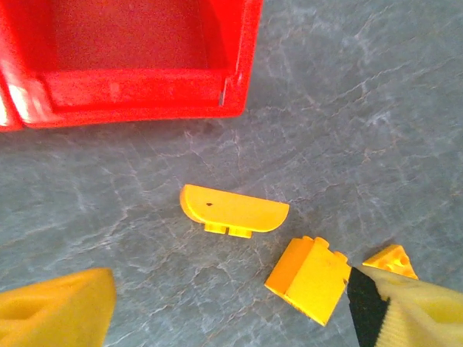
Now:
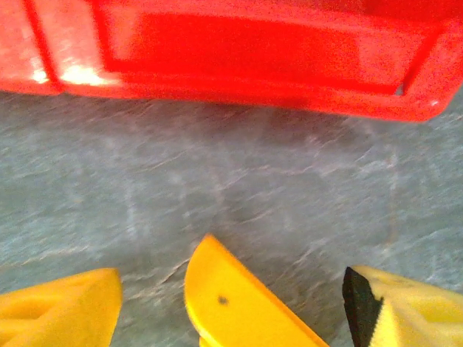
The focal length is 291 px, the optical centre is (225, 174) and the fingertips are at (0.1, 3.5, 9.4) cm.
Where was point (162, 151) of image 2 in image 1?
[93, 155]
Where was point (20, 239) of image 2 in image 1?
[3, 229]
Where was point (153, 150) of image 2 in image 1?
[86, 155]
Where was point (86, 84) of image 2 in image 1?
[40, 122]
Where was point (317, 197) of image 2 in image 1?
[195, 167]
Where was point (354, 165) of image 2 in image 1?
[215, 145]
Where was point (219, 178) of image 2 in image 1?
[134, 166]
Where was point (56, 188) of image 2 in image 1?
[23, 191]
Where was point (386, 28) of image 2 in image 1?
[203, 74]
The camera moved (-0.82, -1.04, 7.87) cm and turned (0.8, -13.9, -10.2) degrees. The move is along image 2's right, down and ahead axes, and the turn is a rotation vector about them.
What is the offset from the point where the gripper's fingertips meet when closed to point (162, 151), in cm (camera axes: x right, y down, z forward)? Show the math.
Match in image 1: (93, 155)
Lens distortion: small
Corrected for the turn = (93, 155) rotated by (-0.8, 13.9, 10.2) degrees = (175, 145)
Shift in x = 175 - 162 = 13 px
Pixels from centre = 175 - 225 = -50 px
Depth = (focal length * move right - pixels from centre * move ahead) / shift = (291 * (-0.82) - (-50) * 7.87) / 13 = (-238.62 - (-393.5)) / 13 = 154.88 / 13 = 11.9 cm
Right of the camera = (x - centre x) * depth / focal length = (162 - 225) * 11.9 / 291 = -2.6 cm
Down from the camera = (y - centre y) * depth / focal length = (151 - 174) * 11.9 / 291 = -0.9 cm
Offset = (right, down, depth) - fingertips = (-2.6, -0.9, 11.9) - (0.1, 3.5, 9.4) = (-2.7, -4.4, 2.5) cm
If I closed now, would that point be between the fingertips? no
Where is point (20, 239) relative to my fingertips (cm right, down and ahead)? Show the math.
Match in image 1: (3, 229)
Lens distortion: small
Corrected for the turn = (3, 229) rotated by (-0.8, 13.9, 10.2) degrees = (93, 196)
Shift in x = 93 - 20 = 73 px
Pixels from centre = 93 - 225 = -132 px
Depth = (focal length * move right - pixels from centre * move ahead) / shift = (291 * (-0.82) - (-132) * 7.87) / 73 = (-238.62 - (-1038.84)) / 73 = 800.22 / 73 = 11.0 cm
Right of the camera = (x - centre x) * depth / focal length = (20 - 225) * 11.0 / 291 = -7.7 cm
Down from the camera = (y - centre y) * depth / focal length = (239 - 174) * 11.0 / 291 = 2.5 cm
Offset = (right, down, depth) - fingertips = (-7.7, 2.5, 11.0) - (0.1, 3.5, 9.4) = (-7.8, -1.0, 1.6) cm
If I closed now, would that point be between the fingertips? no
